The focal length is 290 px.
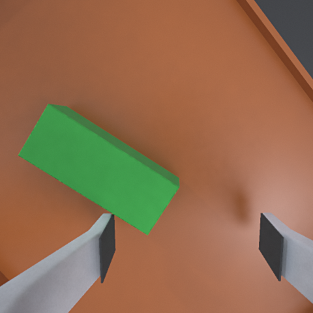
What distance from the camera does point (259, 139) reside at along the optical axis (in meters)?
0.177

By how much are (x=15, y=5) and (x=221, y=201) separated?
0.173m

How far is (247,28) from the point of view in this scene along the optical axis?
170 mm

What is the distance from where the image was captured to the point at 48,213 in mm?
192

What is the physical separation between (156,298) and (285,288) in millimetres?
87

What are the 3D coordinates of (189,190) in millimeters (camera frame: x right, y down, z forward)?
(21, 22, 184)

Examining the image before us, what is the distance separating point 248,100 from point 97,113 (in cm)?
9.4

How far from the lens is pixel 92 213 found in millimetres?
190

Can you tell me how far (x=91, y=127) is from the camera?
0.542 ft

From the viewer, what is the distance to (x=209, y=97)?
0.176 metres

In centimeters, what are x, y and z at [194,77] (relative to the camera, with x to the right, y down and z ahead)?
(2.3, -4.8, 17.5)

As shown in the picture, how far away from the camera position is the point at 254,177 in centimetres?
18.0

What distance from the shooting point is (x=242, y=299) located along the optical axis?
0.191 m

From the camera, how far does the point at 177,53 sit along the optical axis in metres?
0.174

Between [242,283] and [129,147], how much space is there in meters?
0.117

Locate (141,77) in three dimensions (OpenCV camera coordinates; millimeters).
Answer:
(-9, -48, 177)
